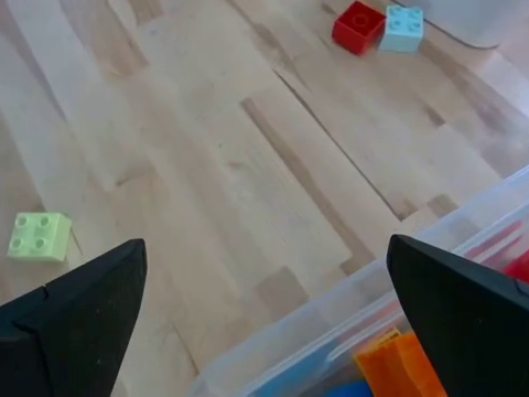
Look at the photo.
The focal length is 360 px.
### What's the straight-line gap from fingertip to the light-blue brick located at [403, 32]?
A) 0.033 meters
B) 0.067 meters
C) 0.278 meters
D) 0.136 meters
C

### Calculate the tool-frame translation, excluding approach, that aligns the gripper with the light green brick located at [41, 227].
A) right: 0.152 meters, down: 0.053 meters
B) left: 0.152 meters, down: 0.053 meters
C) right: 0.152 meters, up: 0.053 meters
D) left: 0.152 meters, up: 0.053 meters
B

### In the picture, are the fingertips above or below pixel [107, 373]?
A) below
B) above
B

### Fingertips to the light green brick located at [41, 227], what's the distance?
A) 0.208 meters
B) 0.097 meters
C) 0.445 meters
A

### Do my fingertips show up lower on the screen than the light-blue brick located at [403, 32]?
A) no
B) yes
B

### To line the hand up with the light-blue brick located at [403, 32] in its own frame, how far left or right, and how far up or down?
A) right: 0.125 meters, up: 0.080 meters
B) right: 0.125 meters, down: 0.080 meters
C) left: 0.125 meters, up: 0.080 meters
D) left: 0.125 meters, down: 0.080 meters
A

